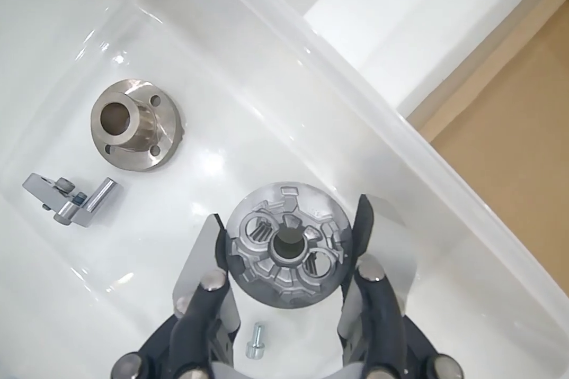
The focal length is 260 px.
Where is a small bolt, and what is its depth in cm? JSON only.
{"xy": [256, 342], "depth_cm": 17.4}
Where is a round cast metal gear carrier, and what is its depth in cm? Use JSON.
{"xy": [288, 250], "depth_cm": 10.1}
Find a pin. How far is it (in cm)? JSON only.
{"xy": [71, 200], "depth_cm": 15.1}
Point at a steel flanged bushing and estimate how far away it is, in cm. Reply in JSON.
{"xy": [136, 122], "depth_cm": 14.1}
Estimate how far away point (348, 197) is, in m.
0.17
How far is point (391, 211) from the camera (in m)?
0.11
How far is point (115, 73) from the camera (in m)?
0.16
